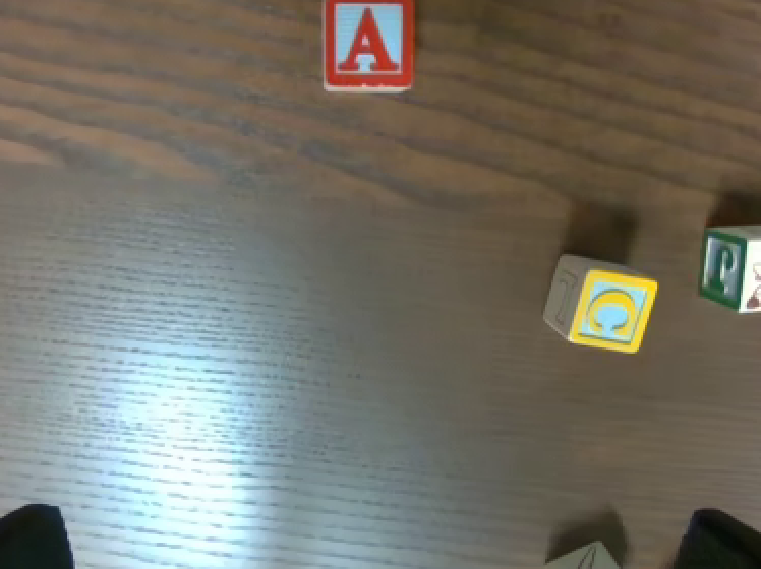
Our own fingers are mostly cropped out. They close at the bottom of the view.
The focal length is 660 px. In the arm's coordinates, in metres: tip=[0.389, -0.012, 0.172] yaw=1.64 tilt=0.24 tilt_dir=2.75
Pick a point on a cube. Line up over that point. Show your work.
Cube: at (369, 45)
Going straight down, the gripper lands at: (317, 283)
Offset right in the picture ≈ 0.016 m
Offset up in the picture ≈ 0.088 m
Picture right, in the arm's axes = (cos(yaw), sin(yaw)) = (cos(1.64), sin(1.64)) = (-0.069, 0.998)
Picture up, in the arm's axes = (-sin(yaw), cos(yaw)) = (-0.998, -0.069)
Move = offset right * picture right + offset up * picture up = 0.016 * (-0.069, 0.998) + 0.088 * (-0.998, -0.069) = (-0.089, 0.010) m
Goal = tip + move = (0.389, -0.012) + (-0.089, 0.010) = (0.300, -0.002) m
Length of the move = sqrt((-0.089)^2 + 0.010^2) = 0.090 m
Already lined up (within 0.02 m)? 0.090 >= 0.02, so no
